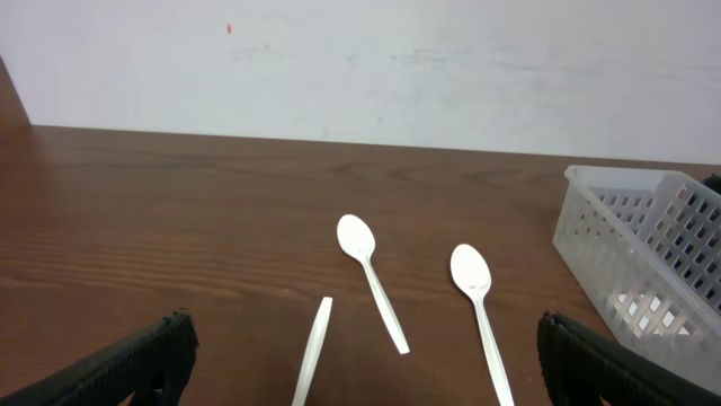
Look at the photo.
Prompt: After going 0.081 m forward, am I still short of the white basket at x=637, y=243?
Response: yes

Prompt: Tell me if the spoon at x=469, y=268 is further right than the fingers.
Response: yes

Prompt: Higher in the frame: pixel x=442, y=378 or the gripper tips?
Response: the gripper tips

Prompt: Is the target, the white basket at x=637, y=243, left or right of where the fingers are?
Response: right

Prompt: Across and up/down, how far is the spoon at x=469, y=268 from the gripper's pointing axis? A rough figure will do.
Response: right by 10 cm; down by 14 cm

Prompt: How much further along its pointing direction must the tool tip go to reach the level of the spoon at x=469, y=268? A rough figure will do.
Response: 22 cm

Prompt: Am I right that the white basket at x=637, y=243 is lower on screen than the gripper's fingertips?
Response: no

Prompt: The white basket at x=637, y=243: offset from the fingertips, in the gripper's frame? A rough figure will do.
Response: right by 21 cm; down by 7 cm; forward by 16 cm

